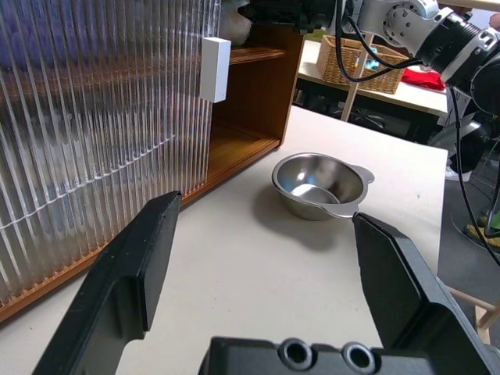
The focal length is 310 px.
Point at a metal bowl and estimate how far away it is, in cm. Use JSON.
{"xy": [322, 187], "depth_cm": 44.1}
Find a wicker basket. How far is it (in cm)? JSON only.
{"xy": [386, 83], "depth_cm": 107.1}
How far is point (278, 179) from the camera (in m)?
0.393
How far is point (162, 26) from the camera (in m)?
0.234
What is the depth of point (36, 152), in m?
0.192
